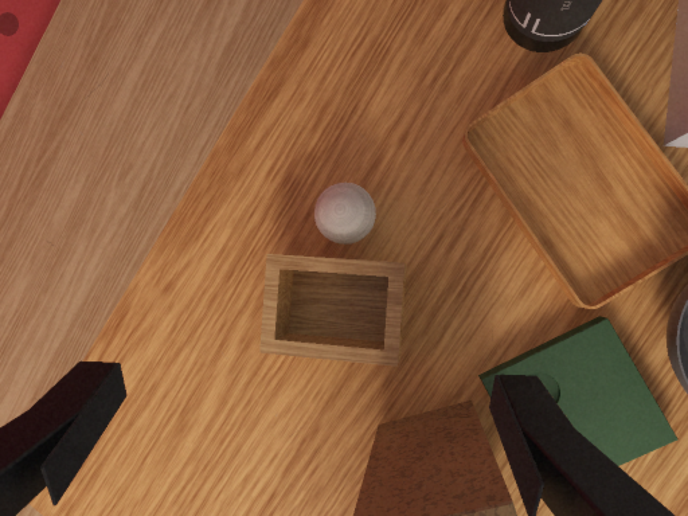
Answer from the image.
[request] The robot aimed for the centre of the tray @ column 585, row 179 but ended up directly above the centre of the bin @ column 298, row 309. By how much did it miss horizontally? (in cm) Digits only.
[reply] 17.2
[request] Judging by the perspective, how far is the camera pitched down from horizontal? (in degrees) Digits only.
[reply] 81
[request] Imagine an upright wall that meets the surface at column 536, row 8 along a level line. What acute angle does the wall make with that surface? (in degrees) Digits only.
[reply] 0
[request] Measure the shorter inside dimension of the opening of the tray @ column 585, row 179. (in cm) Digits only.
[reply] 8.7
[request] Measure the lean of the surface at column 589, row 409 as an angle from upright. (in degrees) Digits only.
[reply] 90
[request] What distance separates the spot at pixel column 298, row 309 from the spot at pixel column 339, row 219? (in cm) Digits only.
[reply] 7.2
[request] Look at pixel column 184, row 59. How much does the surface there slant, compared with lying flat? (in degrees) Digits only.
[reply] 0
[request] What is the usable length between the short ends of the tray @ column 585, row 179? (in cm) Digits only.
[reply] 13.4
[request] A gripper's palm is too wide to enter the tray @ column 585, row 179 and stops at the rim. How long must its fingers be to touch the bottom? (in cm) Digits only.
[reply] 1.3
